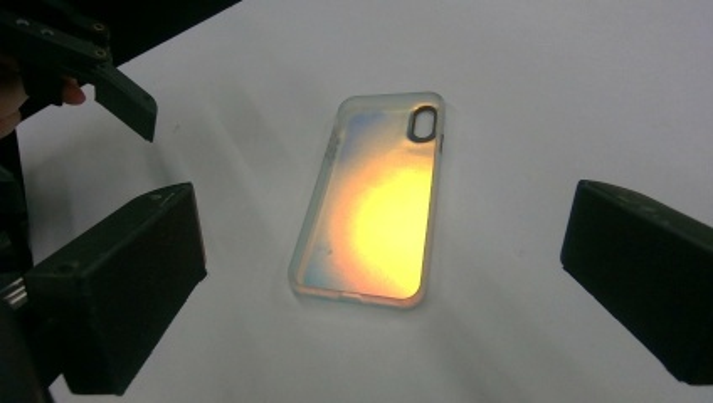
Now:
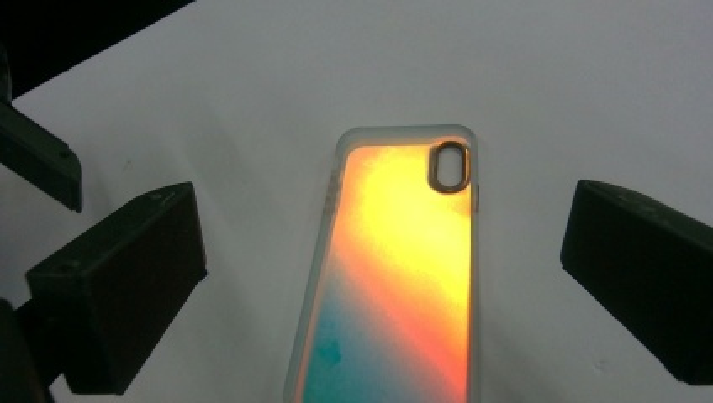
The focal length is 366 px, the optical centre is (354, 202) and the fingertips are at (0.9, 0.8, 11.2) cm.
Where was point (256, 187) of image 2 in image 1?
[274, 141]
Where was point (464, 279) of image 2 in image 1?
[426, 204]
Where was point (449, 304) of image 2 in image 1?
[414, 223]
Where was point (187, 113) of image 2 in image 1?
[223, 90]
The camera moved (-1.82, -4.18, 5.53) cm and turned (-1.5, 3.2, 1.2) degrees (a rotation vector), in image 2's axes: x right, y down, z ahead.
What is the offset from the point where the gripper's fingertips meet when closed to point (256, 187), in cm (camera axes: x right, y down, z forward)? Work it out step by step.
In image 1: (274, 141)
Lens distortion: small
With the camera's turn undone = (274, 141) rotated by (1.5, -3.2, -1.2) degrees = (250, 132)
Disparity in y = 132 - 187 = -55 px
Pixels from centre = 132 - 202 = -70 px
Depth = (focal length × move down - pixels from centre × move ahead) / disparity = (366 × (-4.18) - (-70) × 5.53) / (-55) = (-1529.88 - (-387.1)) / (-55) = -1142.78 / (-55) = 20.8 cm
Right of the camera = (x - centre x) × depth / focal length = (256 - 354) × 20.8 / 366 = -5.6 cm
Down from the camera = (y - centre y) × depth / focal length = (187 - 202) × 20.8 / 366 = -0.9 cm
From the fingertips = (right, down, depth) - fingertips = (-5.6, -0.9, 20.8) - (0.9, 0.8, 11.2) = (-6.5, -1.7, 9.6) cm
Between the fingers? no
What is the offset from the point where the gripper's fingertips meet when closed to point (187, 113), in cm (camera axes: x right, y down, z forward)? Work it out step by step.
In image 1: (223, 90)
Lens distortion: small
With the camera's turn undone = (223, 90) rotated by (1.5, -3.2, -1.2) degrees = (196, 80)
Disparity in y = 80 - 113 = -33 px
Pixels from centre = 80 - 202 = -122 px
Depth = (focal length × move down - pixels from centre × move ahead) / disparity = (366 × (-4.18) - (-122) × 5.53) / (-33) = (-1529.88 - (-674.66)) / (-33) = -855.22 / (-33) = 25.9 cm
Right of the camera = (x - centre x) × depth / focal length = (187 - 354) × 25.9 / 366 = -11.8 cm
Down from the camera = (y - centre y) × depth / focal length = (113 - 202) × 25.9 / 366 = -6.3 cm
From the fingertips = (right, down, depth) - fingertips = (-11.8, -6.3, 25.9) - (0.9, 0.8, 11.2) = (-12.7, -7.1, 14.7) cm
Between the fingers? no
